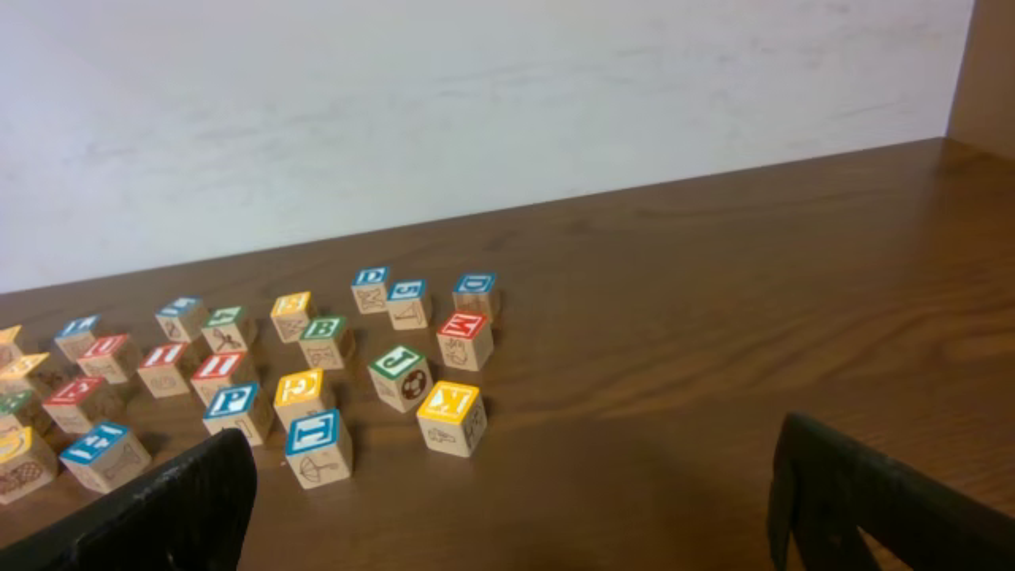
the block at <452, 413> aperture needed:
4 cm
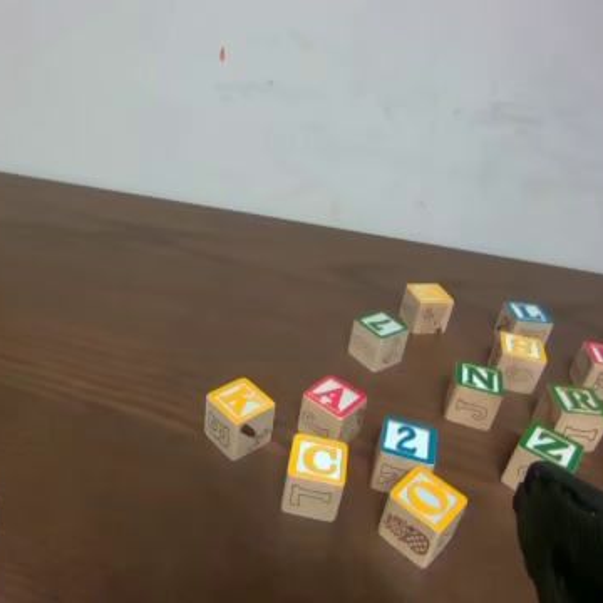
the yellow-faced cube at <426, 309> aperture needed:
4 cm
